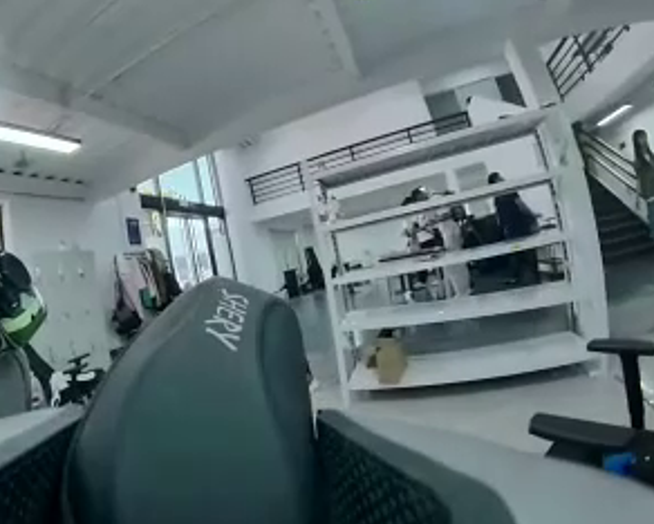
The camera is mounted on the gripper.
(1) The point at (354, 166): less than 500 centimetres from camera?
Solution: Yep
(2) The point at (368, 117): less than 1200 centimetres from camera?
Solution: Yep
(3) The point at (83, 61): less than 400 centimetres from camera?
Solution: Yep
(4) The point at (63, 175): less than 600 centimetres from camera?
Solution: Yep
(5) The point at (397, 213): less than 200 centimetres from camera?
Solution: Nope
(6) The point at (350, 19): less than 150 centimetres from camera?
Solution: Nope
